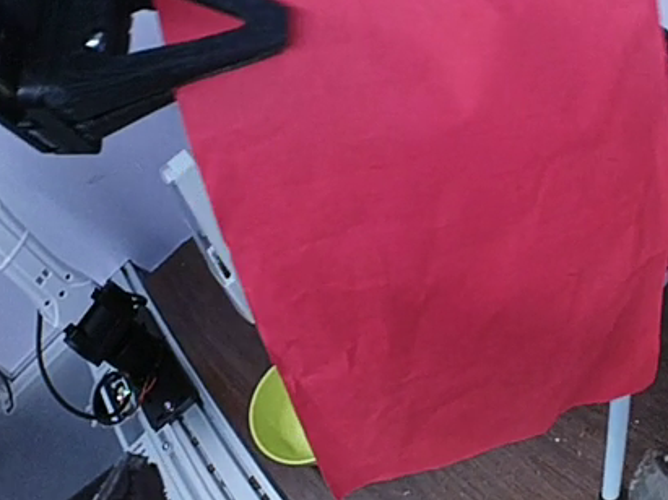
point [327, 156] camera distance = 19.0 cm
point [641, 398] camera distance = 39.4 cm
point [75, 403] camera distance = 67.9 cm
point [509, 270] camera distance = 21.9 cm
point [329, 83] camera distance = 18.4 cm
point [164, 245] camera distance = 85.6 cm
